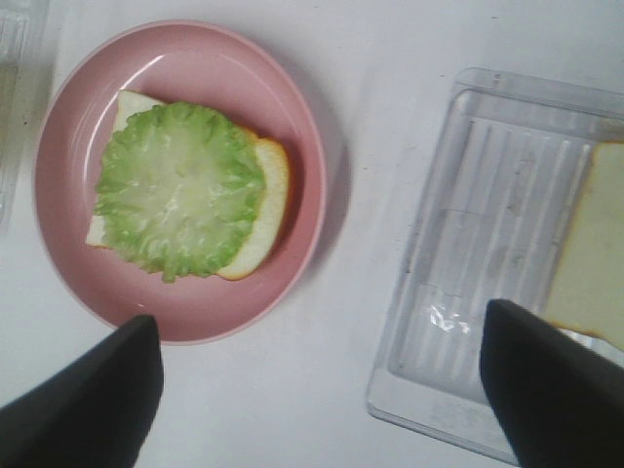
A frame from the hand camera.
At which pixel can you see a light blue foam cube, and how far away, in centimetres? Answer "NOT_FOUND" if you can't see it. NOT_FOUND
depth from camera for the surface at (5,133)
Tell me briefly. 37.8 cm or so.
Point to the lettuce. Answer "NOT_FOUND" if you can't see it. (176,190)
